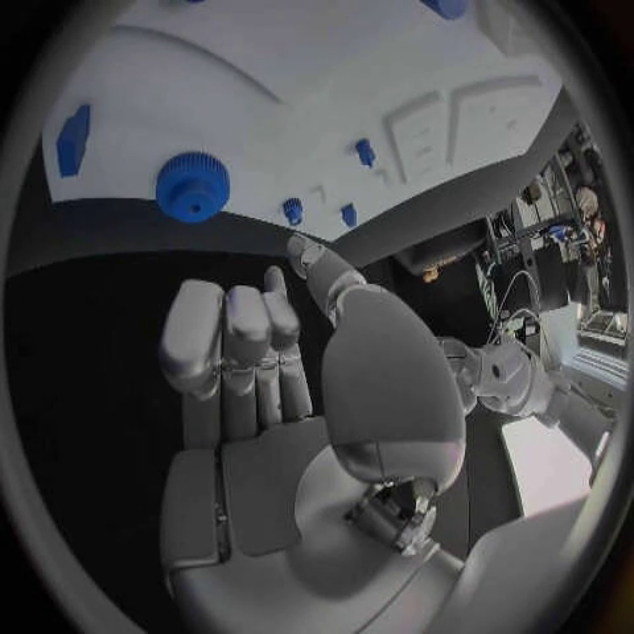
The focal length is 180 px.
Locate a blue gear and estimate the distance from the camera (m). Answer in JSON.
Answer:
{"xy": [193, 185], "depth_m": 0.092}

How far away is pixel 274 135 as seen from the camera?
0.332 ft

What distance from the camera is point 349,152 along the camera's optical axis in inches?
5.28

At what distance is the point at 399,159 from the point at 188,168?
0.19 m

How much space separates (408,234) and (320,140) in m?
0.41

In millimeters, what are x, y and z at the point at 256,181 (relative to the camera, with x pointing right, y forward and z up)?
(-51, 140, 100)

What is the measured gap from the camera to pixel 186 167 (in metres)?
0.08

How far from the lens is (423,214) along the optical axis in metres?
0.31

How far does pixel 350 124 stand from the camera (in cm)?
10.5

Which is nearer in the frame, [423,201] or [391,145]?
[391,145]

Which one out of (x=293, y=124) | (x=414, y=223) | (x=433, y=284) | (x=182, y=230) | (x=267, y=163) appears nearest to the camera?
(x=293, y=124)

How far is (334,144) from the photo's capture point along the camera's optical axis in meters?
0.12

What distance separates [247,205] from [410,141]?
170 millimetres

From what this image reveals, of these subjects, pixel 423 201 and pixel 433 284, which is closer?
pixel 423 201

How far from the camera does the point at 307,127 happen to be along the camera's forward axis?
102 millimetres

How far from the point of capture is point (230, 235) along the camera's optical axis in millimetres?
215

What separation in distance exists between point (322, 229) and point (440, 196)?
0.22 meters

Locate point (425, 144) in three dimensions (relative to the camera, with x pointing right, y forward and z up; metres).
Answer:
(0.112, 0.121, 0.136)
